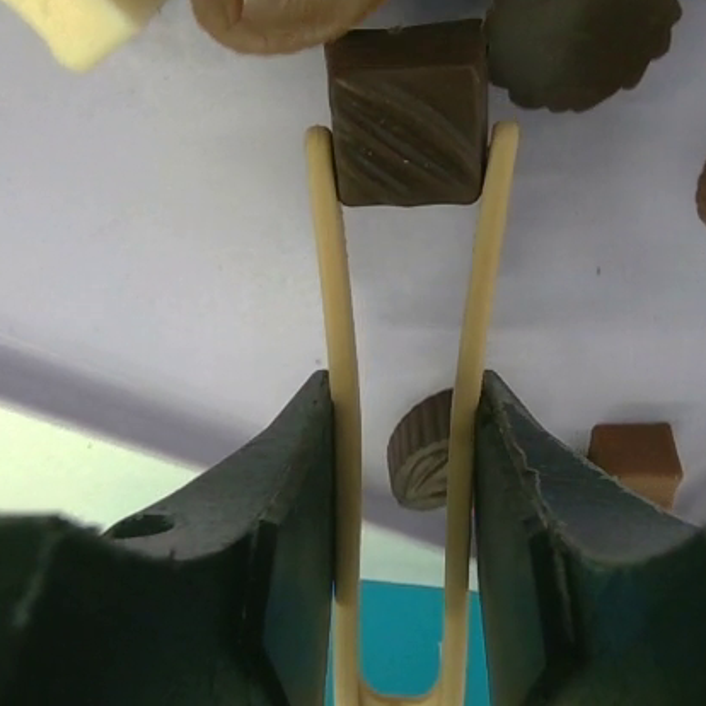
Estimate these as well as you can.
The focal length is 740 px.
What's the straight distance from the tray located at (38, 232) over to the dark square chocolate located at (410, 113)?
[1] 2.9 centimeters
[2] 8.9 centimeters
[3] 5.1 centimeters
[2] 8.9 centimeters
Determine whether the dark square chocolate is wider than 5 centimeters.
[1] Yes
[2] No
[2] No
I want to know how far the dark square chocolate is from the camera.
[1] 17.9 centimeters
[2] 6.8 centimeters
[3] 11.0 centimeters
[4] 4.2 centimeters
[3] 11.0 centimeters
